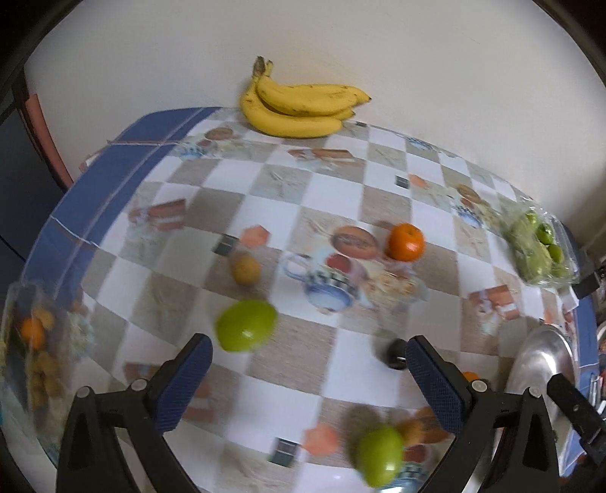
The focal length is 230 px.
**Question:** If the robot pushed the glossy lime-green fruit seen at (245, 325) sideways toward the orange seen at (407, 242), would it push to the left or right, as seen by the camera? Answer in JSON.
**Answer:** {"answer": "right"}

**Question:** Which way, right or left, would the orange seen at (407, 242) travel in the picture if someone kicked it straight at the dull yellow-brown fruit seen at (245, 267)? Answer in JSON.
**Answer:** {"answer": "left"}

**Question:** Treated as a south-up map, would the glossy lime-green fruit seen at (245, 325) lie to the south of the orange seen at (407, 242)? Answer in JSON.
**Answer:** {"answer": "no"}

